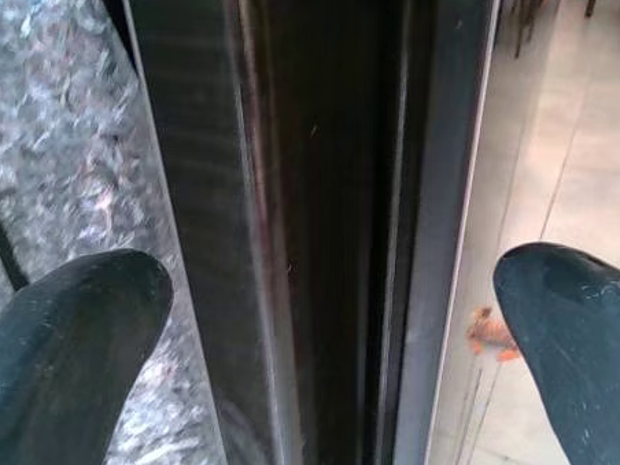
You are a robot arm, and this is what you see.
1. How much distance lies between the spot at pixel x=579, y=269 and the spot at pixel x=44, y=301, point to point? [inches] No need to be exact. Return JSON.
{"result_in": 3}
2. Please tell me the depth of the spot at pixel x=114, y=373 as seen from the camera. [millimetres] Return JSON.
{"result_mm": 83}
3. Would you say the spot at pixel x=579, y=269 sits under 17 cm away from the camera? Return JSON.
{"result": true}
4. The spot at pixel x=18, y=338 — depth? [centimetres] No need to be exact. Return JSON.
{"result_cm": 6}
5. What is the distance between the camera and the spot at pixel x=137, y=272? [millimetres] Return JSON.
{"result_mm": 91}
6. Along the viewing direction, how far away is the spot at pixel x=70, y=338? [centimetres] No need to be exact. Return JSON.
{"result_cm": 7}
